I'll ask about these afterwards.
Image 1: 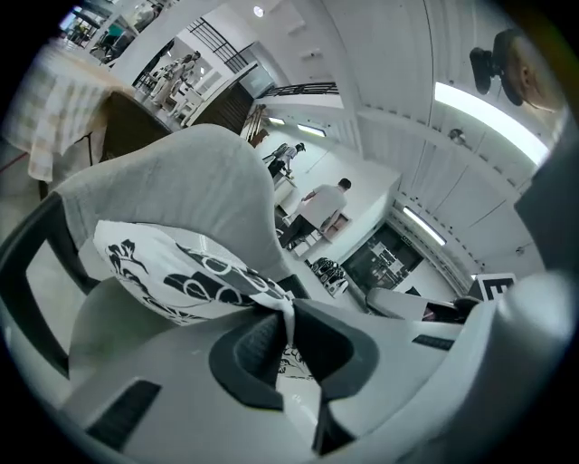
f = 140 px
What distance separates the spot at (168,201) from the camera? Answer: About 22.1 cm
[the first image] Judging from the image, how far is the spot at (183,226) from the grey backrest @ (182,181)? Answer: About 11.5 cm
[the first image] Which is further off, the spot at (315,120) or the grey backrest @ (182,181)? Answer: The spot at (315,120)
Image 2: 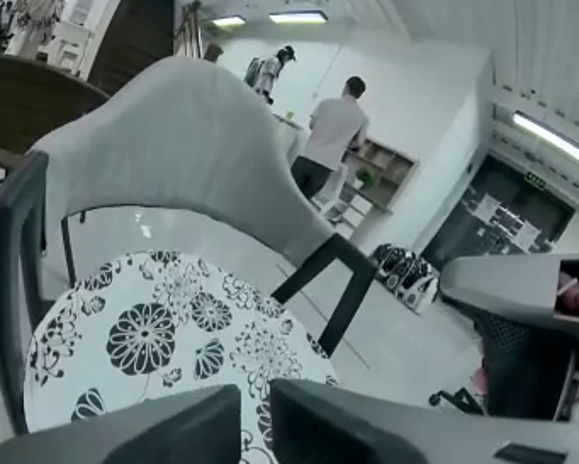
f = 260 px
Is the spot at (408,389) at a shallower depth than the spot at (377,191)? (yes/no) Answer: Yes
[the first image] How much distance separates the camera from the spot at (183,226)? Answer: About 28.2 cm
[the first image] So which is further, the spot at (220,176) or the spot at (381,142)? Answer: The spot at (381,142)
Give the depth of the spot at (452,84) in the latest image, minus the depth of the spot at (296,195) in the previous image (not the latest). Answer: -93.0 cm
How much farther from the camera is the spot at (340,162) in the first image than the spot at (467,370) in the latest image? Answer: 103.1 cm
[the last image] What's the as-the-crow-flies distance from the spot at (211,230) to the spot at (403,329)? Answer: About 166.2 cm
